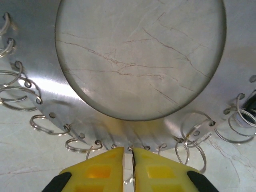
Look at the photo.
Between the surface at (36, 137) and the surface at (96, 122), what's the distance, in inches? Just about 1.8 in.
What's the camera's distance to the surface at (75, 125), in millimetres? I'd say 104 mm.
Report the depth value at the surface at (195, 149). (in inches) Estimated at 4.4 in.
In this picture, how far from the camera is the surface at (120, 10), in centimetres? 7.6 cm or so.
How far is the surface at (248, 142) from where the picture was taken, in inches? The depth is 4.3 in.
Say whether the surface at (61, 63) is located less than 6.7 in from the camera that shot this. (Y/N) Y
